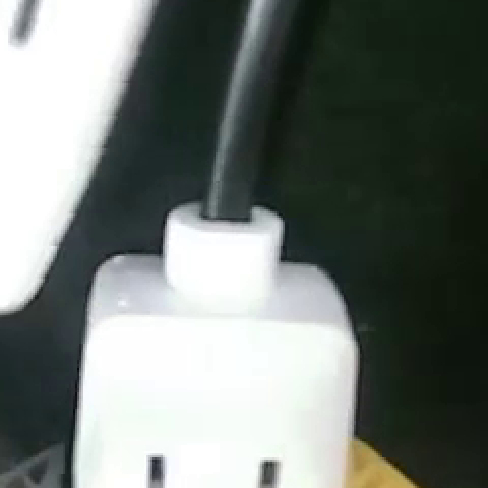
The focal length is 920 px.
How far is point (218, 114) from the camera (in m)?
0.094
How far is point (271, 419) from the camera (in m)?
0.095
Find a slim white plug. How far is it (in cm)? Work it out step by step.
Location: (220, 358)
Opposite edges: (78, 429), (346, 450)
Apparent size = sqrt((346 - 78)^2 + (450 - 429)^2) = 269 px
Real size: about 2.8 cm
Distance from the camera = focal length * real size / apparent size = 920 * 2.8 / 269 = 9.6 cm
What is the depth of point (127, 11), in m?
0.073
